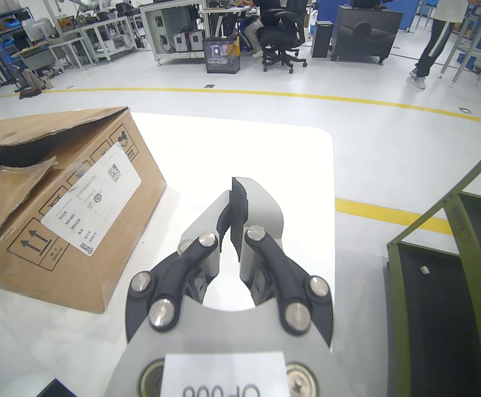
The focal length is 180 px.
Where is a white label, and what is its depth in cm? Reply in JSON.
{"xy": [82, 217], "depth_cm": 19.8}
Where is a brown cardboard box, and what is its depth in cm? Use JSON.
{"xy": [59, 182], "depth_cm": 17.1}
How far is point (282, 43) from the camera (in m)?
2.338
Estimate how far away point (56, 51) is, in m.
3.702
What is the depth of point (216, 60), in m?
2.511
